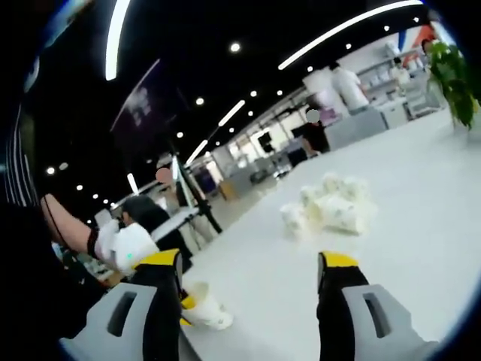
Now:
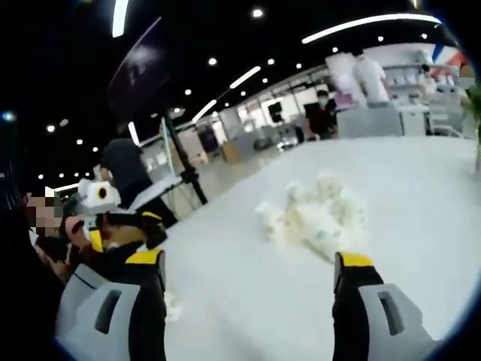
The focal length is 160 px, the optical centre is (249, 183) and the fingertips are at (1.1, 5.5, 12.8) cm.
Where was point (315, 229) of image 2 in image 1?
[332, 212]
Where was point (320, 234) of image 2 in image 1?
[338, 212]
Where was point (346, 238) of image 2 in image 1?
[359, 209]
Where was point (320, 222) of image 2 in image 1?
[335, 205]
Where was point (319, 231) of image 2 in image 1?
[336, 211]
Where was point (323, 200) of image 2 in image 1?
[332, 192]
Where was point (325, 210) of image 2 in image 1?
[336, 197]
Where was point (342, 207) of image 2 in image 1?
[348, 190]
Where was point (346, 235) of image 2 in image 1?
[358, 207]
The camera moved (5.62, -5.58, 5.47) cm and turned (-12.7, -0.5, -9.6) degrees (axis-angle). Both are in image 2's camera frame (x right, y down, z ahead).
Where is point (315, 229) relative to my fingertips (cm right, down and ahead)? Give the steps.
In image 1: (332, 212)
Lens distortion: large, but it has little effect on this depth
Without the rotation = (332, 212) rotated by (12.7, 0.5, 9.6) degrees = (329, 190)
Parallax in y = 190 - 229 = -39 px
Pixels from centre = 190 - 183 = 7 px
Depth = (focal length * move down - pixels from centre * move ahead) / parallax = (160 * (-5.58) - 7 * 5.47) / (-39) = (-892.8 - 38.29) / (-39) = -931.09 / (-39) = 23.9 cm
Right of the camera ≈ 10.9 cm
Down from the camera ≈ 7.7 cm
Offset = (right, down, depth) - fingertips = (10.9, 7.7, 23.9) - (1.1, 5.5, 12.8) = (9.8, 2.2, 11.1) cm
Between the fingers? no
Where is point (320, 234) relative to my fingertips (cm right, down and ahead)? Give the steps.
In image 1: (338, 212)
Lens distortion: large, but it has little effect on this depth
Without the rotation = (338, 212) rotated by (12.7, 0.5, 9.6) degrees = (335, 191)
Parallax in y = 191 - 234 = -43 px
Pixels from centre = 191 - 183 = 8 px
Depth = (focal length * move down - pixels from centre * move ahead) / parallax = (160 * (-5.58) - 8 * 5.47) / (-43) = (-892.8 - 43.76) / (-43) = -936.56 / (-43) = 21.8 cm
Right of the camera ≈ 10.9 cm
Down from the camera ≈ 7.8 cm
Offset = (right, down, depth) - fingertips = (10.9, 7.8, 21.8) - (1.1, 5.5, 12.8) = (9.8, 2.3, 9.0) cm
Between the fingers? no
